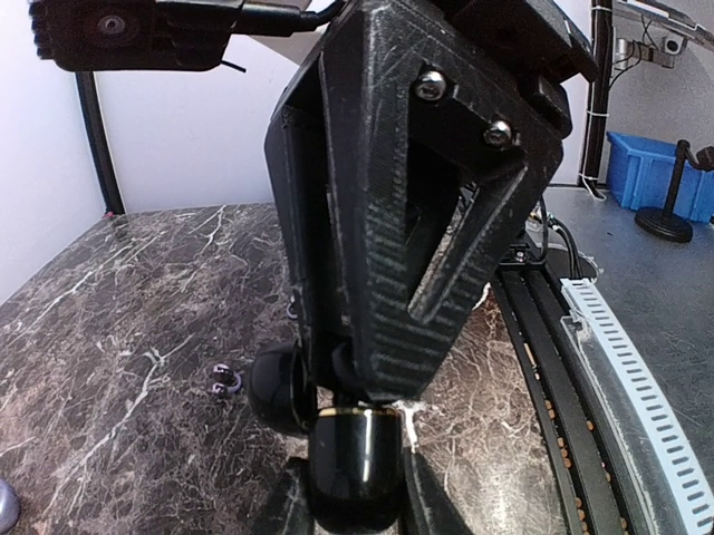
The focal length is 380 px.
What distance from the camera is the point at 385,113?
6.9 centimetres

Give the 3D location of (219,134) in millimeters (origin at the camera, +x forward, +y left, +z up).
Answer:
(681, 249, 261)

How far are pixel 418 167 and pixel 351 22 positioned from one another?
5.5 cm

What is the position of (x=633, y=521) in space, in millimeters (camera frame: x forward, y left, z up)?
(162, -185, -164)

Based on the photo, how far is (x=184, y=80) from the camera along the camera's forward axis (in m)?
0.627

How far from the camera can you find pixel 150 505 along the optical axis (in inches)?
8.03

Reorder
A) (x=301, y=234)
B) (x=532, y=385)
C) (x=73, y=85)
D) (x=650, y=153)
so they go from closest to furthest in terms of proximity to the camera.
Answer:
(x=301, y=234) → (x=532, y=385) → (x=650, y=153) → (x=73, y=85)

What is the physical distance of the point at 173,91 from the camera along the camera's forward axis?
63.9cm

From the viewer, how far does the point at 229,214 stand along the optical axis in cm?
62.9

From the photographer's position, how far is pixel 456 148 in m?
0.090

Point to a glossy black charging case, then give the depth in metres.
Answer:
[356,467], 0.071 metres

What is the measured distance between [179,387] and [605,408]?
357 mm

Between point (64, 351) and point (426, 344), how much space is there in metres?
0.434

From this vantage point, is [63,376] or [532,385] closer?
[532,385]

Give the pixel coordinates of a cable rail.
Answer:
(624, 368)

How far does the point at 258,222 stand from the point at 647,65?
95.2 cm

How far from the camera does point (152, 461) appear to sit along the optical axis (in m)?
0.236

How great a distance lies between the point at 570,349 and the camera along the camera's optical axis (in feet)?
0.996
